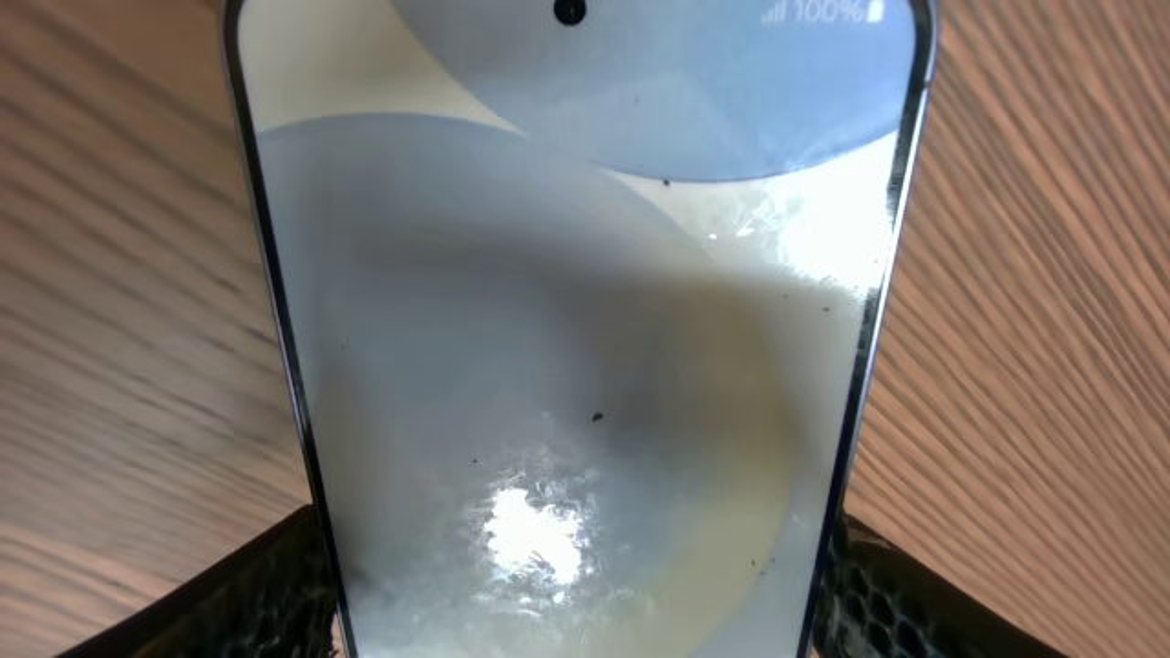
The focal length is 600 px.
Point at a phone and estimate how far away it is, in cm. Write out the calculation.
Location: (582, 183)
Edges: (278, 329), (876, 329)
Apparent span = 876 - 278 = 598 px
Actual span ≈ 7.6 cm
Depth = focal length × actual span / apparent span = 600 × 7.6 / 598 = 7.6 cm
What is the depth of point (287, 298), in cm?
7.5
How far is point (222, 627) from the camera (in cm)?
6.3
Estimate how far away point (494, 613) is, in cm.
9.3
